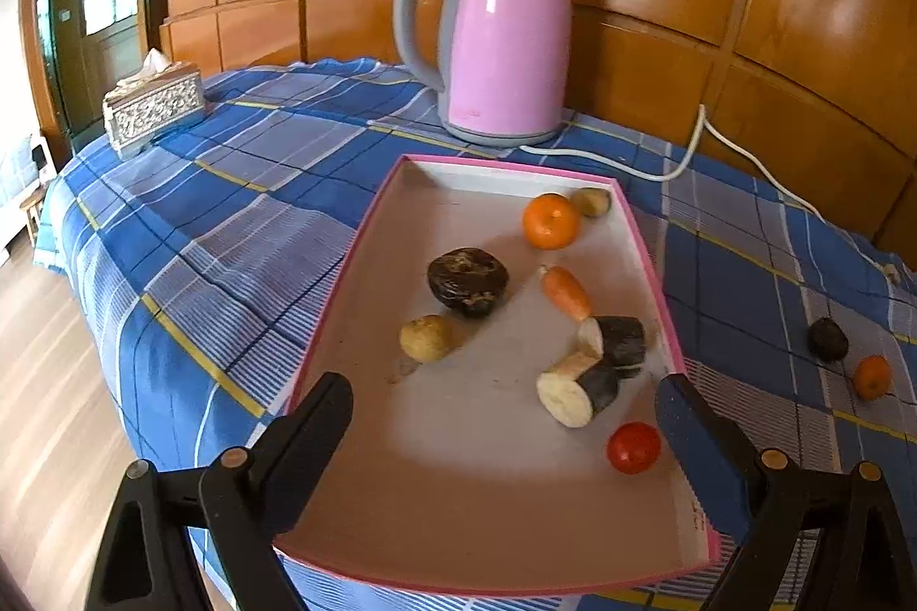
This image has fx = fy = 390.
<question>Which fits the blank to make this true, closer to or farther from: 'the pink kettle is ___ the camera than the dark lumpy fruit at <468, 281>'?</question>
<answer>Farther from</answer>
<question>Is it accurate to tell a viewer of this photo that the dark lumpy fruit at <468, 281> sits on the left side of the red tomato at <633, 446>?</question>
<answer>Yes</answer>
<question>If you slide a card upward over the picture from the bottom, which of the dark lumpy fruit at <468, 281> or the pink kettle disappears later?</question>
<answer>The pink kettle</answer>
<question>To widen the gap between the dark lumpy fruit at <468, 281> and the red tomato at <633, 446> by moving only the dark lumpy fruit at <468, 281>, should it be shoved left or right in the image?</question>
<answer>Left</answer>
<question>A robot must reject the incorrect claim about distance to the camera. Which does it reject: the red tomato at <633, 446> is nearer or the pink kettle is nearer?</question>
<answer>The pink kettle is nearer</answer>
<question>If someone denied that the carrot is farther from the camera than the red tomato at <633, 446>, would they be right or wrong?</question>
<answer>Wrong</answer>
